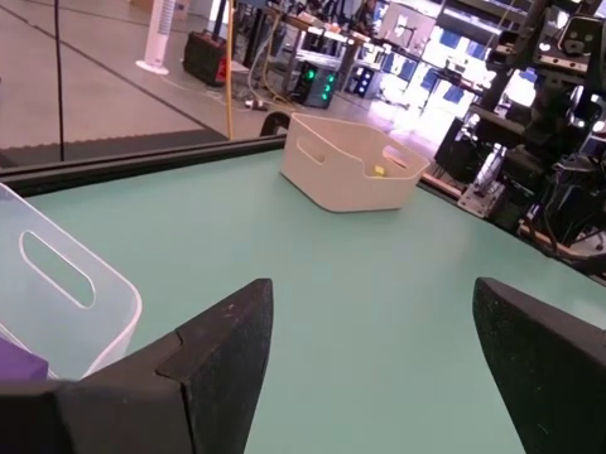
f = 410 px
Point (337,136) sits 0.630 metres from the camera.
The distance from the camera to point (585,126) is 0.577 metres.
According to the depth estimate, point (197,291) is 0.319 metres from the camera.
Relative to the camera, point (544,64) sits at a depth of 0.489 metres.
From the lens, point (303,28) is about 4.389 metres away.
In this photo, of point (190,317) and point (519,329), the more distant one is point (190,317).
